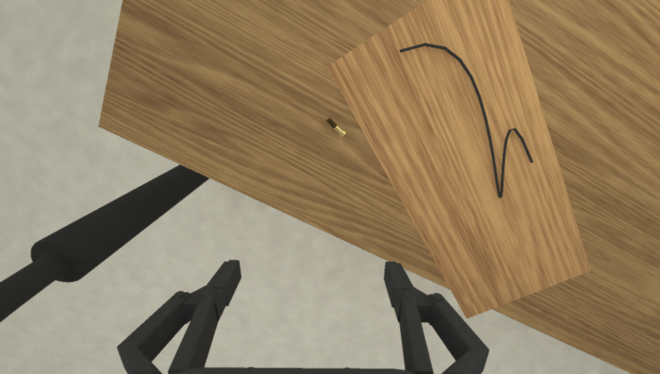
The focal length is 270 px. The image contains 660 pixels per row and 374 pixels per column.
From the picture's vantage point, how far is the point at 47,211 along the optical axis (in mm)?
1261

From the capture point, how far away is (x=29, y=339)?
1587 millimetres

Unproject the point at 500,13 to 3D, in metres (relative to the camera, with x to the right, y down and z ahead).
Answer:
(0.209, -0.212, 0.325)

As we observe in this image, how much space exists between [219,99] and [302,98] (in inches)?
4.57

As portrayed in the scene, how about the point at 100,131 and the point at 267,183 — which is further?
the point at 100,131

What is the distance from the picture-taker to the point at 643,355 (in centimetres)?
54.0

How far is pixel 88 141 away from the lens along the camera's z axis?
1131mm

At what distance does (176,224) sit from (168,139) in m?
1.046

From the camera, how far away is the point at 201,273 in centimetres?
138.1

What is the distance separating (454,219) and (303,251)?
988 millimetres

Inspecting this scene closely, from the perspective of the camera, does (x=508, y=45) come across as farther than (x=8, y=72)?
No

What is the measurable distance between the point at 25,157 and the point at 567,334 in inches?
77.16

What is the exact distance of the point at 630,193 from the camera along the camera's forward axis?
0.410 m

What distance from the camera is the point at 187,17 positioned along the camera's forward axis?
1.092 feet

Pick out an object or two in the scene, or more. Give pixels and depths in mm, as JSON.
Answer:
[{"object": "bolt", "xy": [336, 128], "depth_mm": 370}]

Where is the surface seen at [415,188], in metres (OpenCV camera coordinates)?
(0.133, 0.003, 0.412)

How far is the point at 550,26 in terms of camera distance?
33.0 centimetres

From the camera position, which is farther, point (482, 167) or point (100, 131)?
point (100, 131)
